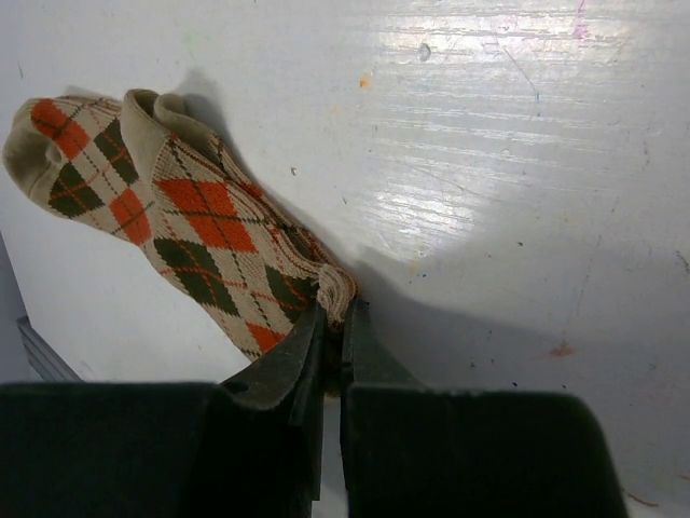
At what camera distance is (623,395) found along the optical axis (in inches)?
4.09

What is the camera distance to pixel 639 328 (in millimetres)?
97

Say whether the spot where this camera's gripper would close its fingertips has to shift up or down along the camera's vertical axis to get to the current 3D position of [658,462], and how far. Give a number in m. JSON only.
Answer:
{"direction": "down", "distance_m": 0.032}

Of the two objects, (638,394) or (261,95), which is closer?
(638,394)

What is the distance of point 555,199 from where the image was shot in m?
0.100

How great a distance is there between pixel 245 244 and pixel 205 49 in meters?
0.078

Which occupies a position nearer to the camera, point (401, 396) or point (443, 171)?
point (401, 396)

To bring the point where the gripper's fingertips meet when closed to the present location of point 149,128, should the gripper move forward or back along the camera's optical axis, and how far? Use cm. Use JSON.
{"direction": "forward", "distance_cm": 2.5}

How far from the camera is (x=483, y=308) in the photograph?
0.122 m

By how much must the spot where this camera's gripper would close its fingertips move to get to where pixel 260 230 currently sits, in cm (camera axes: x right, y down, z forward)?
(-3.0, -2.9, 1.4)

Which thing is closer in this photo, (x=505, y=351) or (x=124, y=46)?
(x=505, y=351)

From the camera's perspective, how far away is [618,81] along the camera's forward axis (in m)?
0.086

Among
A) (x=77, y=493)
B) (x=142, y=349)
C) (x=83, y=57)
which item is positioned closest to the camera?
(x=77, y=493)

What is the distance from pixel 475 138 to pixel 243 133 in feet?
0.312

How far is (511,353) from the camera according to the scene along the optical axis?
120 millimetres

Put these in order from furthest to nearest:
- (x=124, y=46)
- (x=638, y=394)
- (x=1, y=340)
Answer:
(x=1, y=340) > (x=124, y=46) > (x=638, y=394)

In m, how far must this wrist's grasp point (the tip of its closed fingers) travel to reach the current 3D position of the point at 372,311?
0.012

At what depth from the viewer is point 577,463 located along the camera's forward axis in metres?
0.030

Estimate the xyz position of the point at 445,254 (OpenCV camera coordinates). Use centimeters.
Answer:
(2.7, -0.1, 12.4)

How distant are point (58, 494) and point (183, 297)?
0.224 meters

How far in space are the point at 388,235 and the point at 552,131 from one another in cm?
5.6

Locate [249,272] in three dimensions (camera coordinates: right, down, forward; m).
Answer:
(-0.043, 0.007, 0.176)

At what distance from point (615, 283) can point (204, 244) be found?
0.517ft

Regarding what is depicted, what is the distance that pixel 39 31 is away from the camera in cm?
25.8

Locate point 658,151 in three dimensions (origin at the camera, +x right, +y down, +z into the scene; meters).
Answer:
(0.062, -0.021, 0.085)

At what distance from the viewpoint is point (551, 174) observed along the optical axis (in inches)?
3.91

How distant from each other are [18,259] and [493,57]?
0.573m
